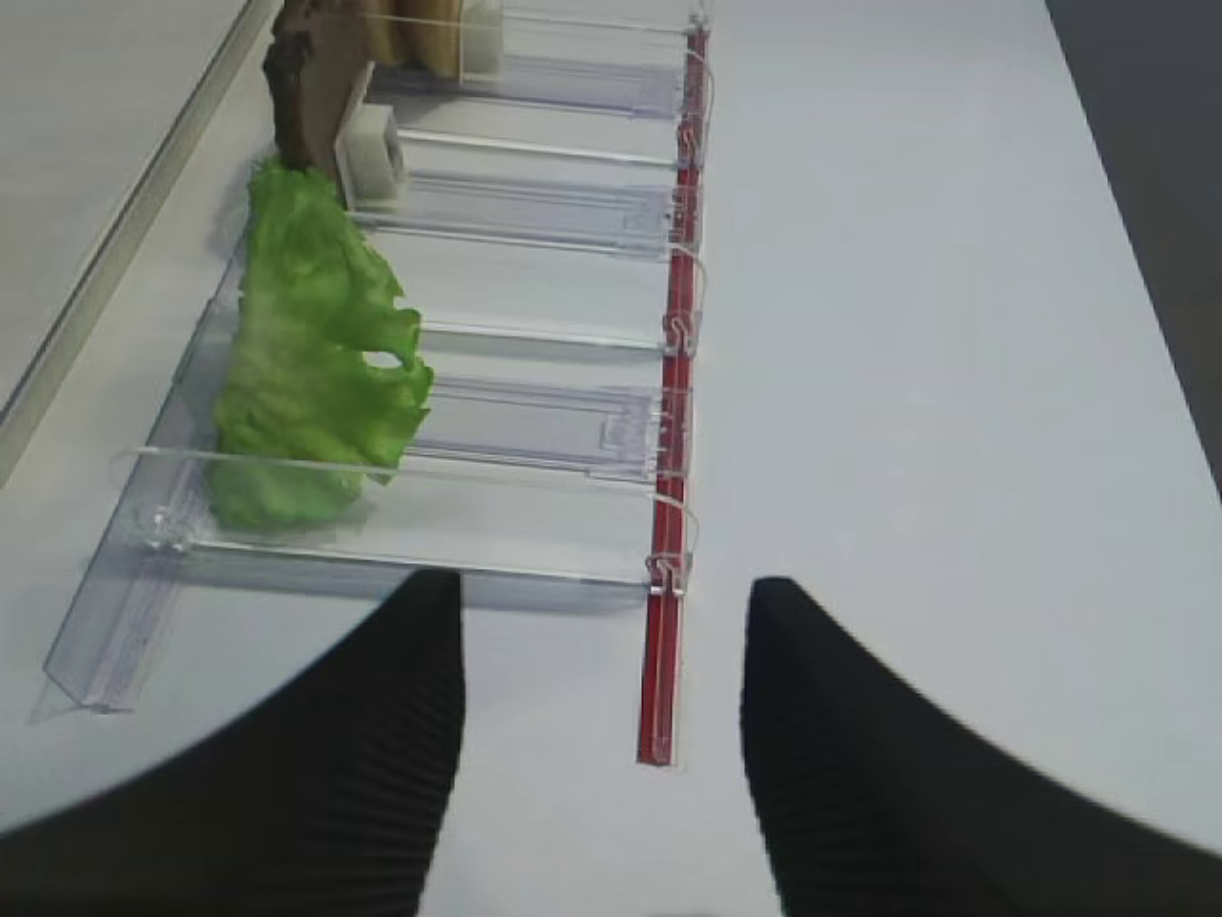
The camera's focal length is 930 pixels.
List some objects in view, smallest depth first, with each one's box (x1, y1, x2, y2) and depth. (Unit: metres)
green lettuce leaf: [208, 159, 433, 529]; 0.287 m
red strip: [638, 29, 708, 766]; 0.296 m

